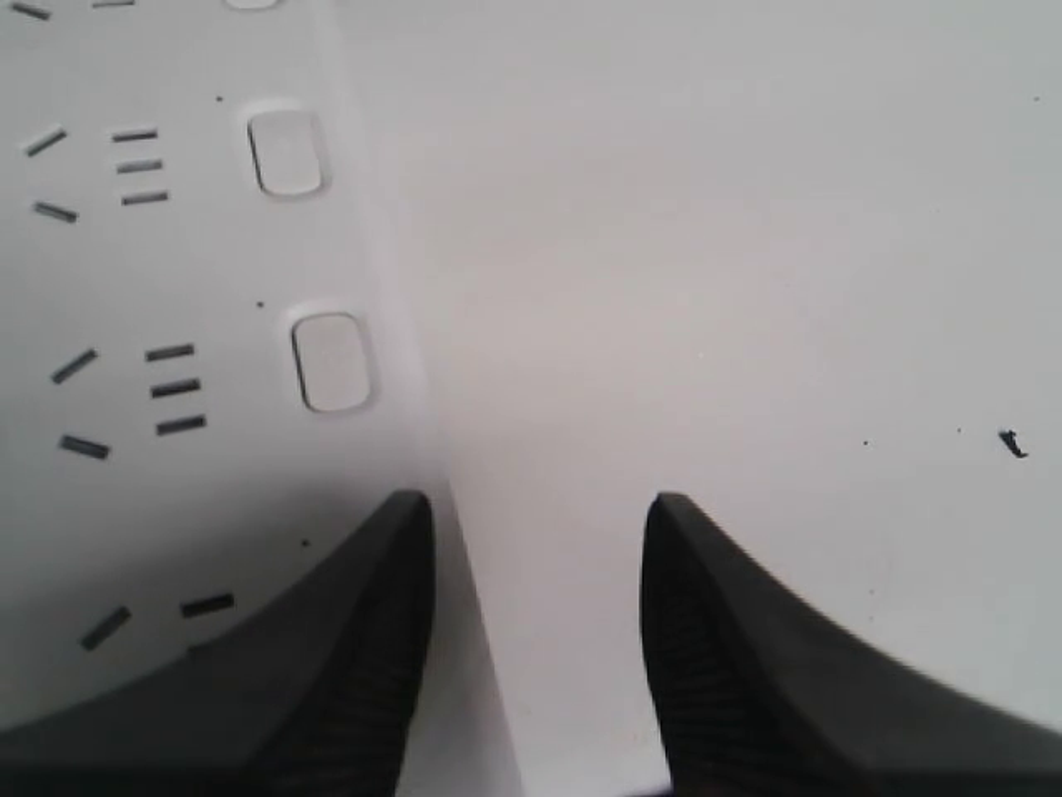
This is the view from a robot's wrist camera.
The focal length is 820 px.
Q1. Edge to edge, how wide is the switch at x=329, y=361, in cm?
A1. Probably around 1.3 cm.

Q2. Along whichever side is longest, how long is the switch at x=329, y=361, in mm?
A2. About 19 mm.

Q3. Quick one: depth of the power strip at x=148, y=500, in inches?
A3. I'd say 5.2 in.

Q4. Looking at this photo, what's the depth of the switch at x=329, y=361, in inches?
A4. Estimated at 5.7 in.

